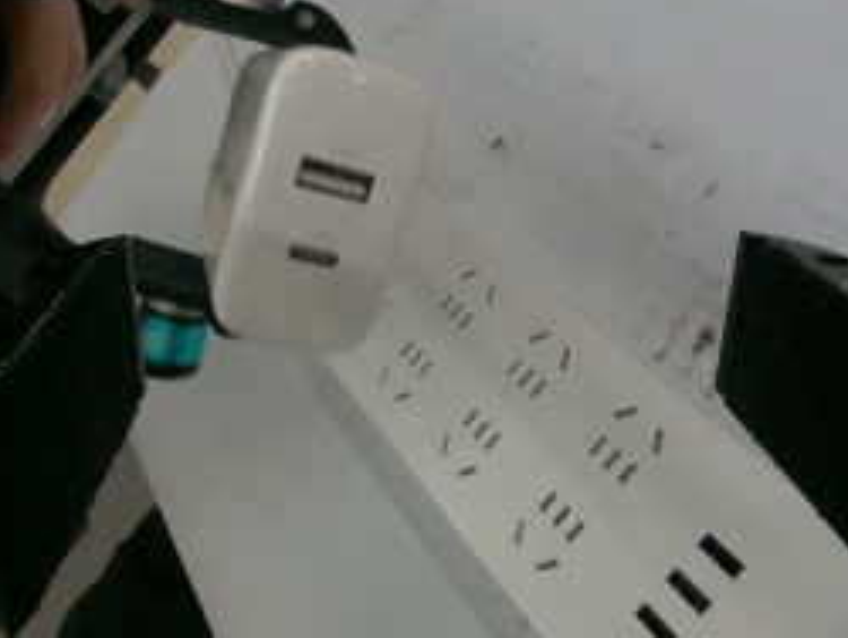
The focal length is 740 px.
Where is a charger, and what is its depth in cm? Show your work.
Location: (323, 140)
Edges: (271, 336), (349, 55)
Span in the image = √((349 - 271)² + (336 - 55)²) = 292 px
True span ≈ 4.6 cm
Distance from the camera = focal length · true span / span in the image = 740 · 4.6 / 292 = 11.7 cm
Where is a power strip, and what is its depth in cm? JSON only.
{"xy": [608, 520], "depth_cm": 23.3}
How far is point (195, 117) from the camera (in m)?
0.527
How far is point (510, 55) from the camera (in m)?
0.376
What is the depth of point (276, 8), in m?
0.140
